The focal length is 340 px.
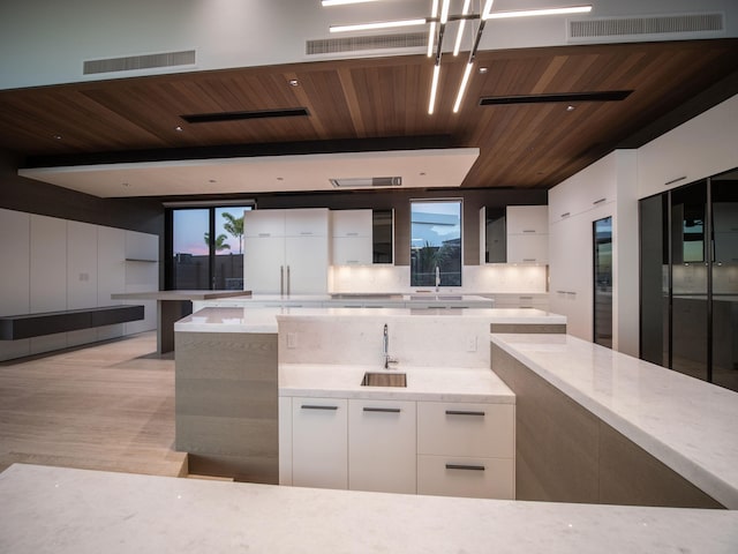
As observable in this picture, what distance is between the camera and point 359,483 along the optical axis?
1.65 meters

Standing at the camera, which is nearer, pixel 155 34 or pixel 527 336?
pixel 527 336

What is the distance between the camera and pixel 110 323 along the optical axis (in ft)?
18.6

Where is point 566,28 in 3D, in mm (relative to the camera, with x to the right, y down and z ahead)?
(1331, -1672, 2277)

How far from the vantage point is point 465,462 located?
162 centimetres

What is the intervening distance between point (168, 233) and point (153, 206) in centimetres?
69

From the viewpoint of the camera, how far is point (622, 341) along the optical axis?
12.4 feet

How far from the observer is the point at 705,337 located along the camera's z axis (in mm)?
2760

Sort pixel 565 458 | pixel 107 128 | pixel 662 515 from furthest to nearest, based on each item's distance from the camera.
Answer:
pixel 107 128
pixel 565 458
pixel 662 515

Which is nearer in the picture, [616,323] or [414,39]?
[414,39]

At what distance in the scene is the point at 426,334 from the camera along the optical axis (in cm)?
215

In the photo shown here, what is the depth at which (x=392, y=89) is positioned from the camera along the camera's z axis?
296 centimetres

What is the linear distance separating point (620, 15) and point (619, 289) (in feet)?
8.63

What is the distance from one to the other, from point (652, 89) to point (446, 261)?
13.2 feet

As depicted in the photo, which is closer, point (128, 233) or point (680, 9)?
point (680, 9)

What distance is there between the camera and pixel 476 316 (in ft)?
6.98

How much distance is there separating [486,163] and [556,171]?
4.07 feet

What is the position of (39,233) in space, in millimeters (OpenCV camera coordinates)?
(-4947, -650, 5086)

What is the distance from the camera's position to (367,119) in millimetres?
3527

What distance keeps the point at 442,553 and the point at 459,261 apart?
635 centimetres

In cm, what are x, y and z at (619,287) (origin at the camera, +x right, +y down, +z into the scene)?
(277, 12, 374)

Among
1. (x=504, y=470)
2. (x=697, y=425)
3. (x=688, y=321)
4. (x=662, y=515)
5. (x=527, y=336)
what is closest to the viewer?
(x=662, y=515)

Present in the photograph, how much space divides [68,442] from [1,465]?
0.32 metres
